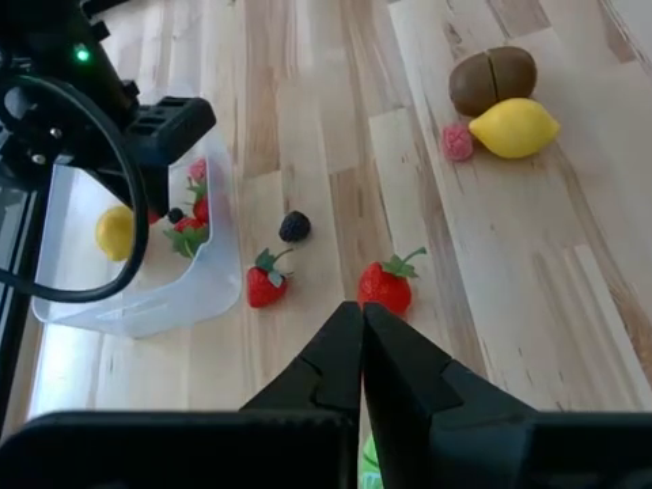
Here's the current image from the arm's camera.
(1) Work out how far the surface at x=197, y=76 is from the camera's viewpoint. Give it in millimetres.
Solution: 494 mm
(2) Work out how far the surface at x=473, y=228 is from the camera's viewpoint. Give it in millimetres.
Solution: 320 mm
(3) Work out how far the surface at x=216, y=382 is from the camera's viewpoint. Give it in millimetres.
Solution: 329 mm
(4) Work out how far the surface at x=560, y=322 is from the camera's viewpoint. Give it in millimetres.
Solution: 276 mm
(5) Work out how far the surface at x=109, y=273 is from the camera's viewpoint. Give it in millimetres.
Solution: 407 mm
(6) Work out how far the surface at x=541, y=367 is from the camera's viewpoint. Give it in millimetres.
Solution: 268 mm
